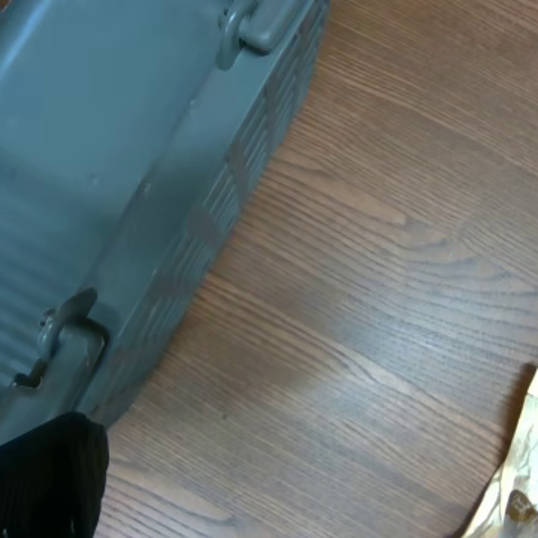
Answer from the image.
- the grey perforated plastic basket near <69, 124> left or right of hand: left
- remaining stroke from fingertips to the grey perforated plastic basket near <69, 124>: 13.5 inches
